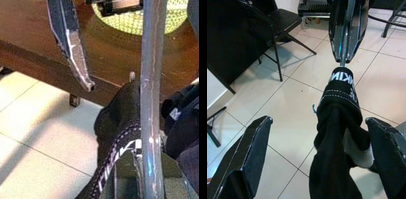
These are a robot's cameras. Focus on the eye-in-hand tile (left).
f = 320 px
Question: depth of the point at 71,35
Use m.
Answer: 0.194 metres

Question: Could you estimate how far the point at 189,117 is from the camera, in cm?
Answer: 49.7 centimetres

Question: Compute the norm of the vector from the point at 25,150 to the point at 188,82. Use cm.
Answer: 85.5 centimetres

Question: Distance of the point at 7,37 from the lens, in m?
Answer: 0.631 metres

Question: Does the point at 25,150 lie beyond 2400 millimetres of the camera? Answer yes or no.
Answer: No

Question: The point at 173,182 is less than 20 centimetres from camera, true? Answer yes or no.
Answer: Yes

